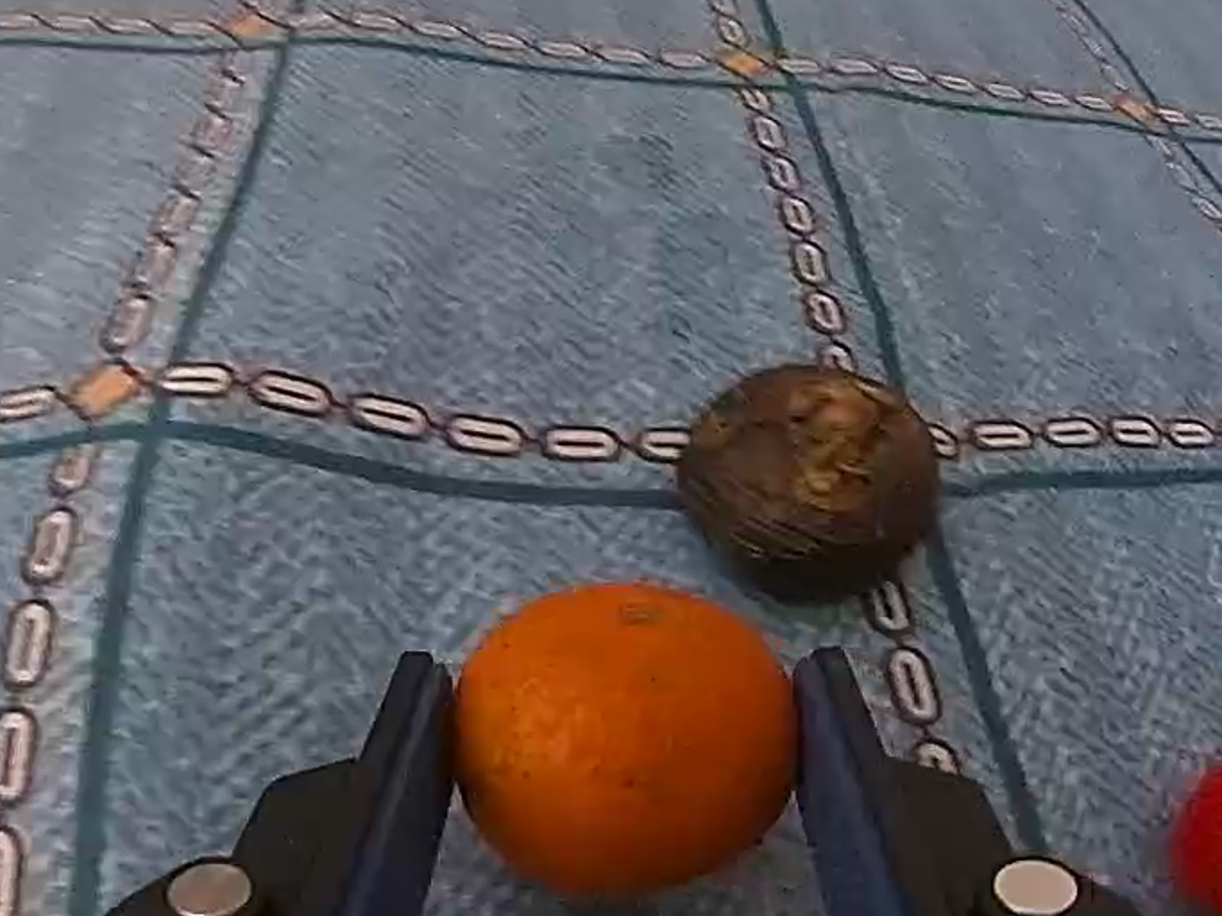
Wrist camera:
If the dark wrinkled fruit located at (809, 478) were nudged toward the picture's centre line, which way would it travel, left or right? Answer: left
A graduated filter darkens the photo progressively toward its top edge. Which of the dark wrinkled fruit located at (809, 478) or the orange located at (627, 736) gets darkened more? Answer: the dark wrinkled fruit
